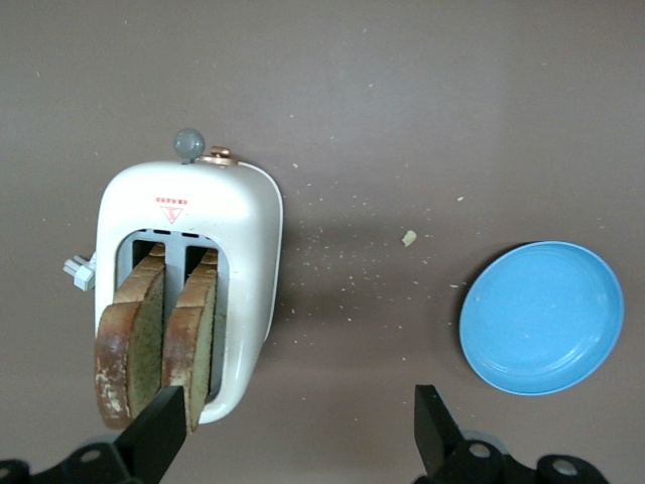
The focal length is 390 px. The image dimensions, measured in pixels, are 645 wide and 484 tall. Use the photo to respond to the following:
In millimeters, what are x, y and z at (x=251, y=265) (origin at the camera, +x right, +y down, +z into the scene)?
(-59, 15, 310)

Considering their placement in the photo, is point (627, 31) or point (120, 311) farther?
point (627, 31)

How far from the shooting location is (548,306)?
0.482m

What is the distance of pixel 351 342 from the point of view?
1.616 feet

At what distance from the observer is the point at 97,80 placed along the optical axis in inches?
16.70

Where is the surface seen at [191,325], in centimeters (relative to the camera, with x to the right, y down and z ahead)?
(-8.5, 5.0, 24.8)

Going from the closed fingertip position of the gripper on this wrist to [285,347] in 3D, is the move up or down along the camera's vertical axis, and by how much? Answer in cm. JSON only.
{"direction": "down", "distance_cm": 6.5}

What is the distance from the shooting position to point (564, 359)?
0.495 m

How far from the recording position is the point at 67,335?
48.3 centimetres

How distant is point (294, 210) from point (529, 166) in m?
0.279

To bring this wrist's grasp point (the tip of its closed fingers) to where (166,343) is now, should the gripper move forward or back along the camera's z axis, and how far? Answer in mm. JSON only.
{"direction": "forward", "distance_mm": 77}

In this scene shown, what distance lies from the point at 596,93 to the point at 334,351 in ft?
1.407

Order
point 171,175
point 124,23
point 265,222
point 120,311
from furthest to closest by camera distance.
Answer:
point 124,23, point 265,222, point 171,175, point 120,311

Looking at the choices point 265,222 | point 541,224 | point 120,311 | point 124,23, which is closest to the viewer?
point 120,311

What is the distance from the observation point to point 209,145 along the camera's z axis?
440 millimetres

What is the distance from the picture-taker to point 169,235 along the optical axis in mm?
302

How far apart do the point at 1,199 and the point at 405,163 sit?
469 mm

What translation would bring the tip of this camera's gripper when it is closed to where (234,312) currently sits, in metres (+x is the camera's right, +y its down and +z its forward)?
(-0.063, -0.010, 0.147)

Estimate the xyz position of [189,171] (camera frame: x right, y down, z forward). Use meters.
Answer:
(-0.103, -0.056, 0.295)

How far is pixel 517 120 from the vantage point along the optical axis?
44.2cm

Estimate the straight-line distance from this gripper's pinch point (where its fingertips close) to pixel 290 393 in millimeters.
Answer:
367

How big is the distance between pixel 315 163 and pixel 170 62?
0.192 meters

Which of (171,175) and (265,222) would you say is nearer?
(171,175)

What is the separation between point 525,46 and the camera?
0.426 m

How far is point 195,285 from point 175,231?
5.0 centimetres

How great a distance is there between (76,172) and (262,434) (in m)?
0.397
